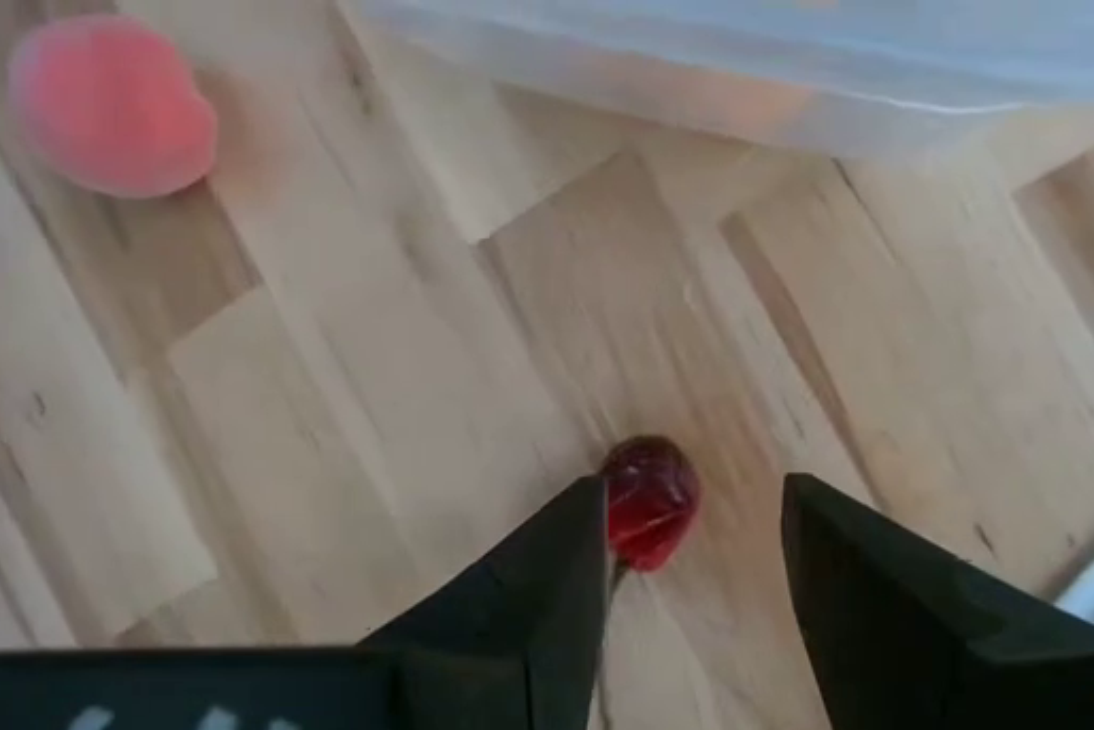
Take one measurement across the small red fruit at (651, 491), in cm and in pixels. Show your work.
Physical size ≈ 2.4 cm
Endpoints: (645, 437), (660, 566)
Size in pixels = √((660 − 645)² + (566 − 437)²) = 130 px
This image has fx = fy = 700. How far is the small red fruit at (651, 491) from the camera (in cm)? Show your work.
Distance = focal length × physical size / size in pixels = 700 × 2.4 / 130 = 12.9 cm
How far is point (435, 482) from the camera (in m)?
0.144
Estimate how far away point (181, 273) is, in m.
0.153
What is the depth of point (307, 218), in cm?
14.7
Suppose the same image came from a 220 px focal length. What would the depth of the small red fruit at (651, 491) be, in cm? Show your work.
Distance = focal length × physical size / size in pixels = 220 × 2.4 / 130 = 4.1 cm
